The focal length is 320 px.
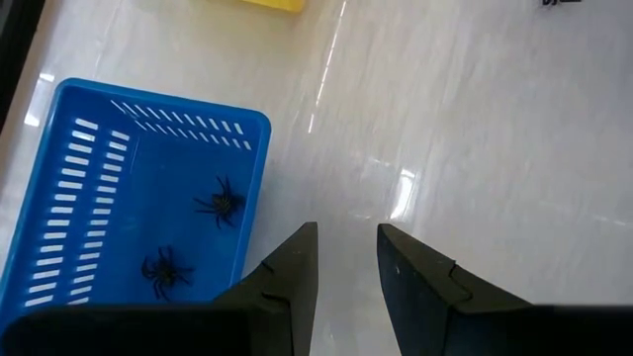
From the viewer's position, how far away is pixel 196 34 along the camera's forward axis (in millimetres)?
227

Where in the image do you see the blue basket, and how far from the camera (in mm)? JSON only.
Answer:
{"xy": [59, 198], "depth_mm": 173}

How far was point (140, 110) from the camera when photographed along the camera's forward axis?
17.8cm

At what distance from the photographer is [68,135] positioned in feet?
0.563

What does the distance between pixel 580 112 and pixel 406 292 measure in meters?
0.222

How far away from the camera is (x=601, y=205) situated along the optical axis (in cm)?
21.1

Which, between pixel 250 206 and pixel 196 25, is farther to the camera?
pixel 196 25

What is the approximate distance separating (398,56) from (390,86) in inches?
0.88

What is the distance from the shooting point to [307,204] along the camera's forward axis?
0.706ft

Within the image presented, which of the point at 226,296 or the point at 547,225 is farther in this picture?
the point at 547,225

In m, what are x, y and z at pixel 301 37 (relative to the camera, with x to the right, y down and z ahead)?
(-0.013, -0.102, 0.226)

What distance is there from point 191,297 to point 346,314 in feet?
0.336

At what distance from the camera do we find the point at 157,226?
21.3 cm

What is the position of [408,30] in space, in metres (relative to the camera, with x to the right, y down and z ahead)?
(0.063, -0.107, 0.224)

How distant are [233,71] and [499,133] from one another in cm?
18.8

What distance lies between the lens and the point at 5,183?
219 mm

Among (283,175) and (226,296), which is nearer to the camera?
(226,296)

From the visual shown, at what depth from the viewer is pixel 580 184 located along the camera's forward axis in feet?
0.697
